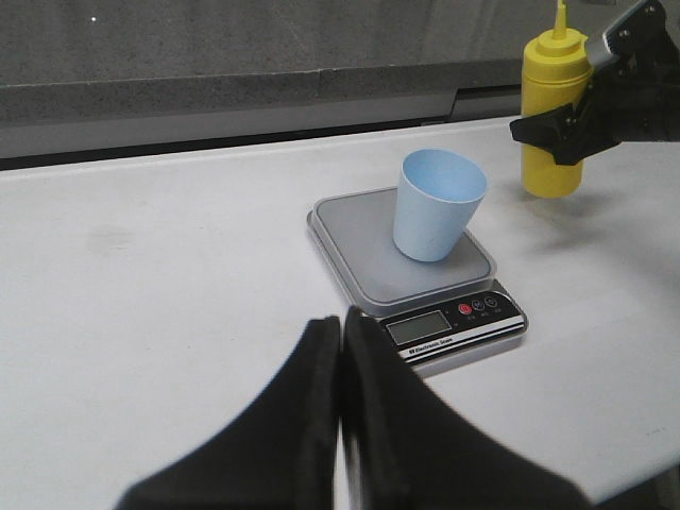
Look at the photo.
The real-world distance between the surface at <663, 158> and the surface at <462, 309> is approximately 0.494 m.
Looking through the camera, the surface at <578, 237> is about 0.595 m away.
The surface at <663, 158> is at a depth of 0.757 m.
In terms of distance to the camera, between the surface at <412, 180> and the surface at <199, 21> the larger belongs to the surface at <199, 21>.
The surface at <218, 40> lies at roughly 0.626 m from the camera.
Looking through the camera, the surface at <147, 181> is about 0.569 m away.
The camera is separated from the surface at <462, 309> by 0.464 m.
